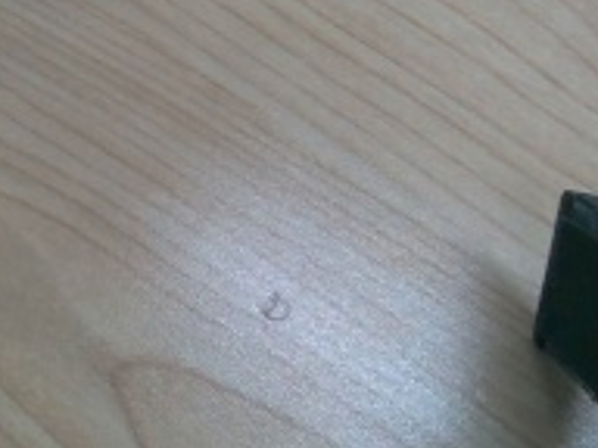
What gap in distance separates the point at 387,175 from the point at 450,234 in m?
0.01

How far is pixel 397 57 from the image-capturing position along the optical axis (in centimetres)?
12.6

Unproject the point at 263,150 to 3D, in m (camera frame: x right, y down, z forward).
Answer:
(-0.006, -0.012, 0.114)

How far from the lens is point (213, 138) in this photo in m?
0.11

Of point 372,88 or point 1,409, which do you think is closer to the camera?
point 1,409

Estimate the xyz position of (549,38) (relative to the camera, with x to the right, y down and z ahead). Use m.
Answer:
(0.045, -0.034, 0.133)

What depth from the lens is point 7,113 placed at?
10.8 centimetres

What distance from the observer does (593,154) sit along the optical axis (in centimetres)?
12.4

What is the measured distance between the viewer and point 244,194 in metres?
0.11

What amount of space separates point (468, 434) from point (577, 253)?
3.1 cm

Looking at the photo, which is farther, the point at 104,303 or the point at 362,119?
the point at 362,119

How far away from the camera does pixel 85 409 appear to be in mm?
93

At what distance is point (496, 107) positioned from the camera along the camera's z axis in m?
0.12

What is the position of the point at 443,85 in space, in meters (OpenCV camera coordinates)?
(0.025, -0.025, 0.125)

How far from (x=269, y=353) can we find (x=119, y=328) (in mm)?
22

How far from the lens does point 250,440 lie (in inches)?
3.76

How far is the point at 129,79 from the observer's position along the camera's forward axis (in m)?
0.12

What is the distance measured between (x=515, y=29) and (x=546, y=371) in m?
0.06

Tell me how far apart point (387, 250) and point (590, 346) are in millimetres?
32

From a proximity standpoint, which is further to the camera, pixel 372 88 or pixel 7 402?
pixel 372 88

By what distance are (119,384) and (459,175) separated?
0.06 m
